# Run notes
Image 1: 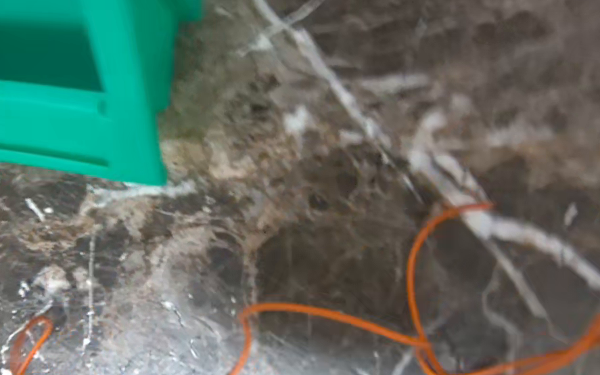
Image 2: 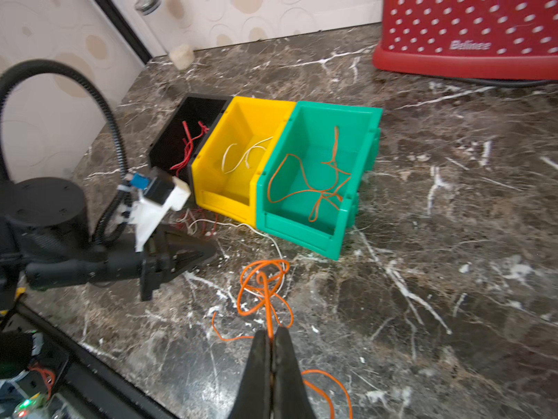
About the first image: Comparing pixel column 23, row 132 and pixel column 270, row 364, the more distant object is pixel column 270, row 364.
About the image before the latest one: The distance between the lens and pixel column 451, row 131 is 16.1cm.
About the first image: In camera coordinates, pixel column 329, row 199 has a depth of 16.1cm.
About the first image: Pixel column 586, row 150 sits 16.1cm from the camera.
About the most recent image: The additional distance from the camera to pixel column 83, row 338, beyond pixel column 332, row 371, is 11.5cm.
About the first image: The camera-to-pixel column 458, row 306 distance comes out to 16.0cm.
